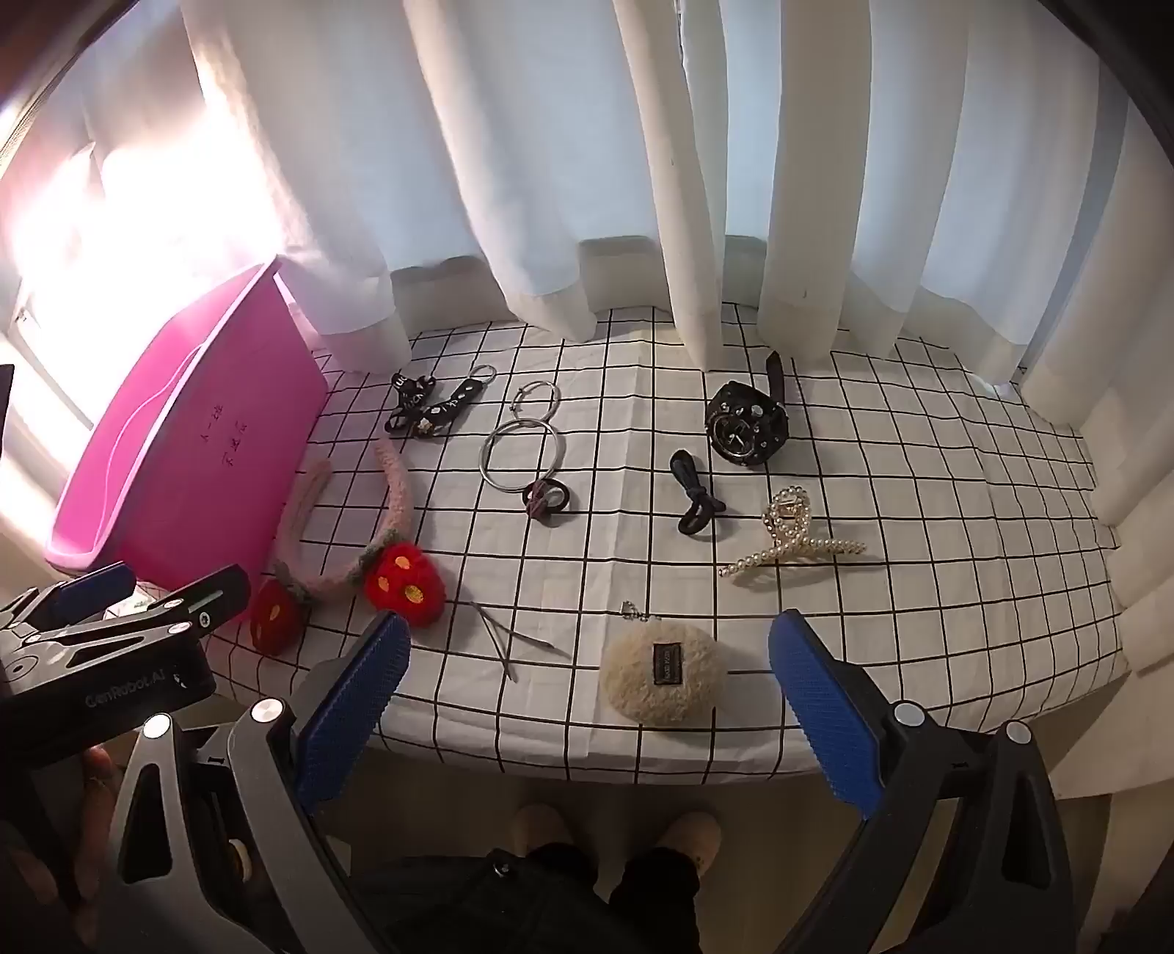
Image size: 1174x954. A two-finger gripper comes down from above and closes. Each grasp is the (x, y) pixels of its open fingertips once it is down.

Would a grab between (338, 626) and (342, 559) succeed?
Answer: Yes

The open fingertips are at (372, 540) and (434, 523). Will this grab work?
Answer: Yes

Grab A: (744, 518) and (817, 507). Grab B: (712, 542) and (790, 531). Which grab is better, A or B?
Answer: A

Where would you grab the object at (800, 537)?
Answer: [[748, 544], [828, 531]]

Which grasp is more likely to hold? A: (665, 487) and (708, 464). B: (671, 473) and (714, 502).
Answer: A

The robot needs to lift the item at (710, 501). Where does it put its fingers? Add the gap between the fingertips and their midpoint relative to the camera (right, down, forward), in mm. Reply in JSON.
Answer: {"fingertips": [[670, 497], [714, 478]], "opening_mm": 39, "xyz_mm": [79, -10, 340]}

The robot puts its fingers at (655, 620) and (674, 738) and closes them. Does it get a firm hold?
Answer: Yes

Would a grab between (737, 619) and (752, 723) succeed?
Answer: No

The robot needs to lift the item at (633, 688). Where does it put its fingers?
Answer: [[594, 663], [731, 692]]

